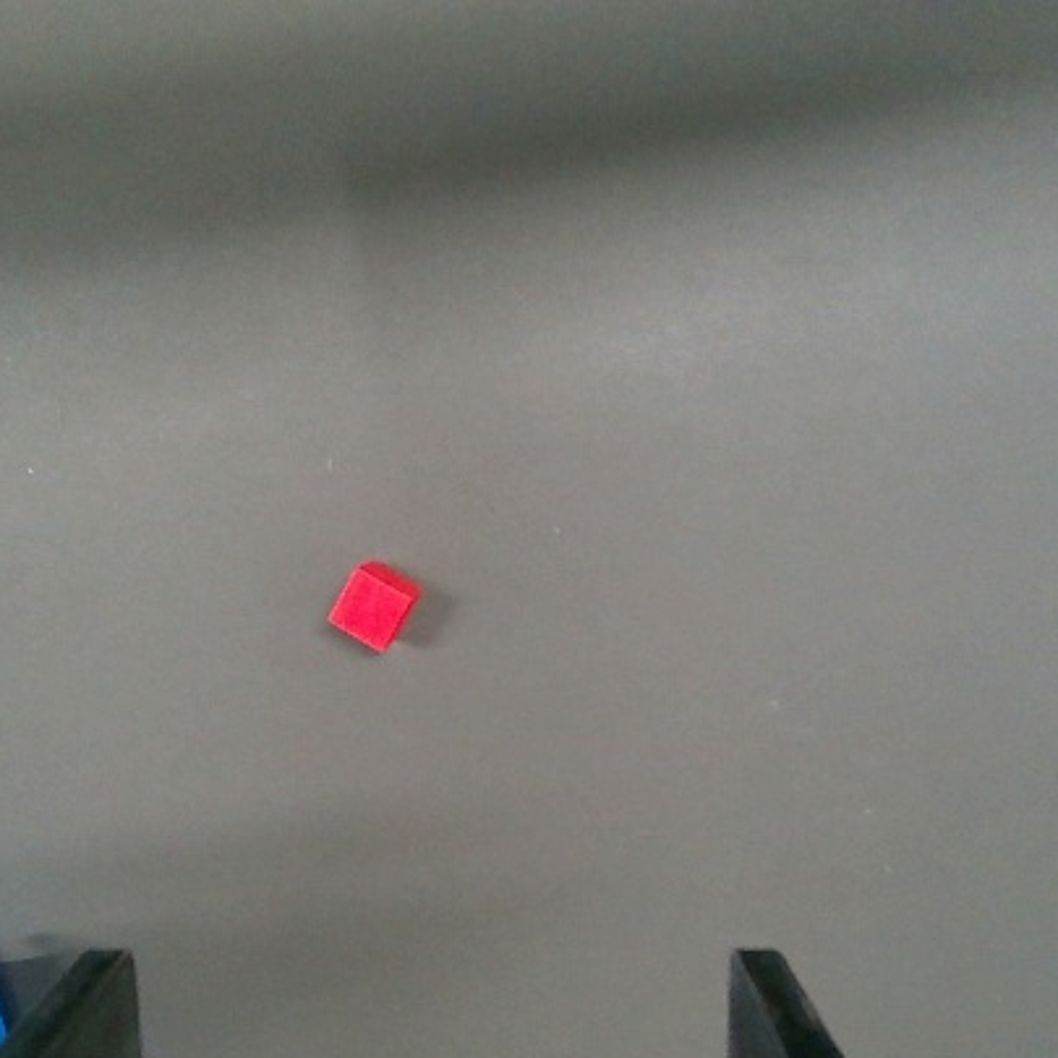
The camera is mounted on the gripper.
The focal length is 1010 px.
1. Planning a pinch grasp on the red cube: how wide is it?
About 1.5 in.
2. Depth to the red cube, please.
About 21.9 in.
